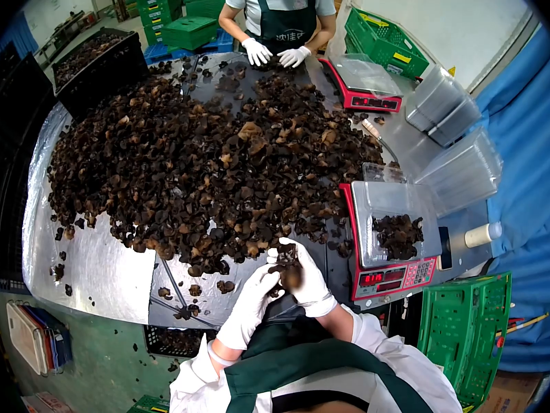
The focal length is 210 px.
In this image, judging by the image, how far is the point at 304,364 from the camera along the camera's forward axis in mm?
215

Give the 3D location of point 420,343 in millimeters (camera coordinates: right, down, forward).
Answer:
(486, 454, 470)

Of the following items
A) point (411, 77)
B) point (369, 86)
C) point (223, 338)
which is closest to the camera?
point (223, 338)

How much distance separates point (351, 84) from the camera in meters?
0.667

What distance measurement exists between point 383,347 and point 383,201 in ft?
1.190

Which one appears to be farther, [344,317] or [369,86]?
[369,86]

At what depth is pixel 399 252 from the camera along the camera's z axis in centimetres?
43.7

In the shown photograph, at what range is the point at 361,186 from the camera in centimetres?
50.7

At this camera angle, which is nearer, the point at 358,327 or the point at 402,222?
the point at 358,327

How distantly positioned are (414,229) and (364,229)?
5.35 inches

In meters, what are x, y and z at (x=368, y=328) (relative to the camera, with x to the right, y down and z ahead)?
(0.186, 0.240, 0.338)

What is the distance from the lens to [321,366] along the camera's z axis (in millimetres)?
207

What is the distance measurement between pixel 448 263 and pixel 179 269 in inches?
36.46

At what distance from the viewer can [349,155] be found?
2.148ft

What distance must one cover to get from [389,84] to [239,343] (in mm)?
1025

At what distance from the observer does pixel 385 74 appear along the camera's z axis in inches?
28.18

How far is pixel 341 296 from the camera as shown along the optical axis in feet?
1.765

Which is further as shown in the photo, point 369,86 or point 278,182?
point 369,86

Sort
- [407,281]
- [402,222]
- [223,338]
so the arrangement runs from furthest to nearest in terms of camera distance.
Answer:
[407,281], [402,222], [223,338]

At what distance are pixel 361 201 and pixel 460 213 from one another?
645mm

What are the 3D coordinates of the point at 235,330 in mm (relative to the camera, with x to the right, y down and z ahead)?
(-71, 222, 332)

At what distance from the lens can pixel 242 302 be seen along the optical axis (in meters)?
0.363

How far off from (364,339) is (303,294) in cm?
15.3
